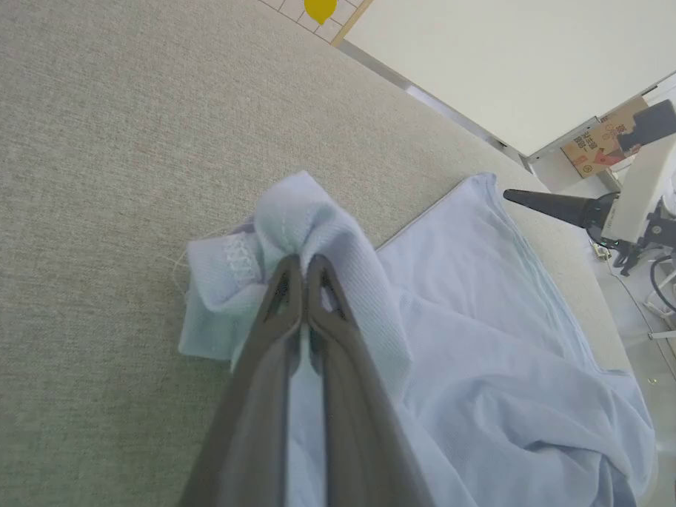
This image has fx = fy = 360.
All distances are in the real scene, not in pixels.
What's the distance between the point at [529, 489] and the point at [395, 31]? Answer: 44.9 inches
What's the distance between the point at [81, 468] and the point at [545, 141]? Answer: 73.8 inches
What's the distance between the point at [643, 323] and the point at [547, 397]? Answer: 92.5 inches
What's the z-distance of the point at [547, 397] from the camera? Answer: 12.1 inches
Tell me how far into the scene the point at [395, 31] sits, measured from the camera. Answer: 41.4 inches
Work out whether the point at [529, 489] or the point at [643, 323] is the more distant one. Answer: the point at [643, 323]
